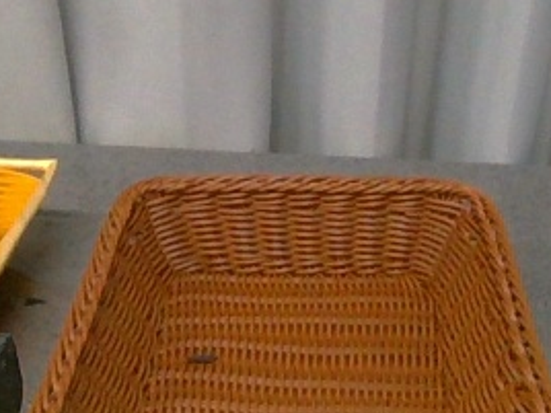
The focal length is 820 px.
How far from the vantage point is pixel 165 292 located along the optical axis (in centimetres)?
53.4

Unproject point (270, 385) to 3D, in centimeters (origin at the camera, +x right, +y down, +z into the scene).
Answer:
(-0.3, 10.1, 46.7)

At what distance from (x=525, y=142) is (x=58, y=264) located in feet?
1.324

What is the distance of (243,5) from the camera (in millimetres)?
655

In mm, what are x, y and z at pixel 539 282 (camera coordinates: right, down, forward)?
(183, 52, 569)

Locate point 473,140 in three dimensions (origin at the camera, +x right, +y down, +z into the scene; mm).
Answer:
(175, -59, 721)

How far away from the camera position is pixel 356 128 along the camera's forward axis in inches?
28.02

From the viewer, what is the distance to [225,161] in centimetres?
71.4

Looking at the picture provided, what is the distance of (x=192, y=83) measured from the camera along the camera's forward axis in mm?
691

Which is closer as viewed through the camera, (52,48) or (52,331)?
(52,331)

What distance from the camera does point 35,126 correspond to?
72.9 centimetres

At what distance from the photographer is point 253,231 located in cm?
54.9

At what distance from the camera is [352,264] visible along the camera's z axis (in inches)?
21.79

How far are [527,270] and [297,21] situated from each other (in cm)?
27.3

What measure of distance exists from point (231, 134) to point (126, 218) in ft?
0.758

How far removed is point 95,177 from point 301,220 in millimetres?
220

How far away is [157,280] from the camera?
52.9cm

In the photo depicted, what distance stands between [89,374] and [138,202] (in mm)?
145

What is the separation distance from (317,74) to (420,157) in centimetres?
12.8
